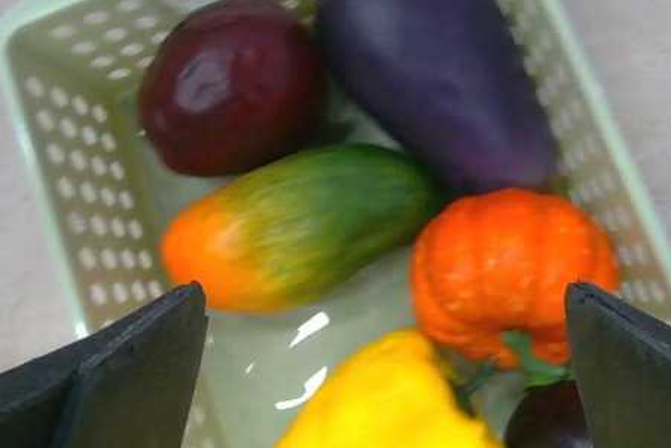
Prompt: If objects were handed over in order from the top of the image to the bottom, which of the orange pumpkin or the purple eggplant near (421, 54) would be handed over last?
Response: The orange pumpkin

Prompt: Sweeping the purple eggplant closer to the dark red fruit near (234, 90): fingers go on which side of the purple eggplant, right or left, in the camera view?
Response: Right

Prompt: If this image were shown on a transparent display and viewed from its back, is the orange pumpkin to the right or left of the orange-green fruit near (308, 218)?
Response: Left

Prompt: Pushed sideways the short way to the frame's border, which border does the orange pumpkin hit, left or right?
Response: Right

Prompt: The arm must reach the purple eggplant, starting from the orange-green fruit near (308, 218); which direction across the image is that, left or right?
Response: Right

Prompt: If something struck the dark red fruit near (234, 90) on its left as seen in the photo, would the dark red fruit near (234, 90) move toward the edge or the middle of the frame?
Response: The middle

